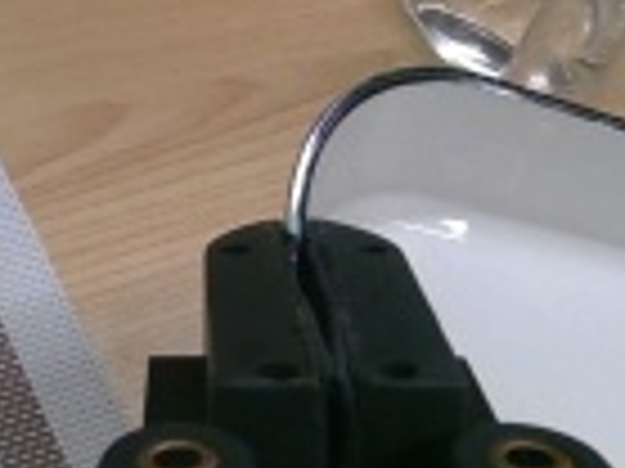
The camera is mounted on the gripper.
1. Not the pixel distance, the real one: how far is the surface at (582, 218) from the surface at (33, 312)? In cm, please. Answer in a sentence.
Measured point to point, the surface at (582, 218) and the surface at (33, 312) are 10.6 cm apart.
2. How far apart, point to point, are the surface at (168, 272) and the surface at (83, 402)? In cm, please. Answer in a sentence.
The surface at (83, 402) lies at a distance from the surface at (168, 272) of about 3.8 cm.
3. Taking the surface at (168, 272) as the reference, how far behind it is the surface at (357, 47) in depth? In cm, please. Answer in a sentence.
The distance from the camera to the surface at (357, 47) minus the distance to the surface at (168, 272) comes out to 6.7 cm.
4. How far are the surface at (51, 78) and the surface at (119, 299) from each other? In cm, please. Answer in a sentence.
distance from the surface at (51, 78) to the surface at (119, 299) is roughly 6.4 cm
